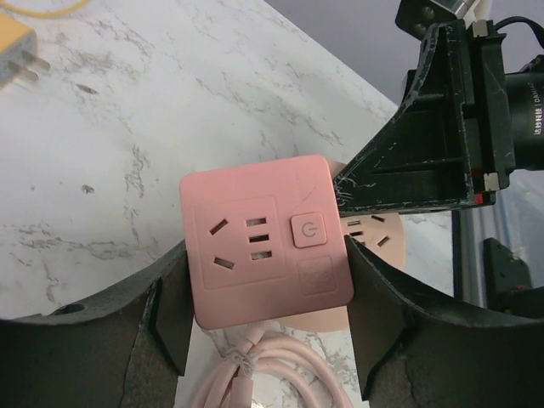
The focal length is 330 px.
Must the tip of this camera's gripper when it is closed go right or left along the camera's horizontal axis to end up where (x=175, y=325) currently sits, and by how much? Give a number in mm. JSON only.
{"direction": "left", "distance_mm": 31}

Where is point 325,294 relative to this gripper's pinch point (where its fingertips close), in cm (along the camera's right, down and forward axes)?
(1.9, 1.3, -3.1)

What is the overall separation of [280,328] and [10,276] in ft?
0.494

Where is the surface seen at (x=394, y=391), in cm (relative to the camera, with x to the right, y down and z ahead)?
(3.0, 4.8, 8.5)

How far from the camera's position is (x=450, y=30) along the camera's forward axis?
0.571 ft

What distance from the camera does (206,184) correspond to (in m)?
0.124

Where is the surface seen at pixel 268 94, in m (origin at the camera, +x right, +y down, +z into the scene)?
(-0.009, -0.108, 0.327)

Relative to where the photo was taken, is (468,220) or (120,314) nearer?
(120,314)

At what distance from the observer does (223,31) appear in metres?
0.341

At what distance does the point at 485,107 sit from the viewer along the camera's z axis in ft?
0.556

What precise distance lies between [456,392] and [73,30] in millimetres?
314

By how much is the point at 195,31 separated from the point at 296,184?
266 mm

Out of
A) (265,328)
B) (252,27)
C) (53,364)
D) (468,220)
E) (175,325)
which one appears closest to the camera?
(53,364)

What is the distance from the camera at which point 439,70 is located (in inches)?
7.09

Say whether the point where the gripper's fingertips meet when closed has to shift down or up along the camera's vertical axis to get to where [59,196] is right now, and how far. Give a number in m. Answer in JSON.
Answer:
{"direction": "up", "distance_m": 0.023}

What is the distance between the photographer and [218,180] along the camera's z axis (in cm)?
12.5

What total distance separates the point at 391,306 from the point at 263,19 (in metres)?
0.396

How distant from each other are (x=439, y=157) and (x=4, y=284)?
0.750 ft

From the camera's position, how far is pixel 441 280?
0.324 meters

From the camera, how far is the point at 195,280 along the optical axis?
11.7 centimetres

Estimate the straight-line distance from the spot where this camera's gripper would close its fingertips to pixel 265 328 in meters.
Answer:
0.082

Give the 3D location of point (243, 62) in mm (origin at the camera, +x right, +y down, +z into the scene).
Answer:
(-33, -143, 333)

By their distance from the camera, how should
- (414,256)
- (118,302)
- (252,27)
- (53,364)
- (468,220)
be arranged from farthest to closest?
(468,220) → (252,27) → (414,256) → (118,302) → (53,364)

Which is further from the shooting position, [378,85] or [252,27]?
[378,85]

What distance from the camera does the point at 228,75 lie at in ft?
1.024

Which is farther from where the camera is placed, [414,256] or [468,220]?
[468,220]
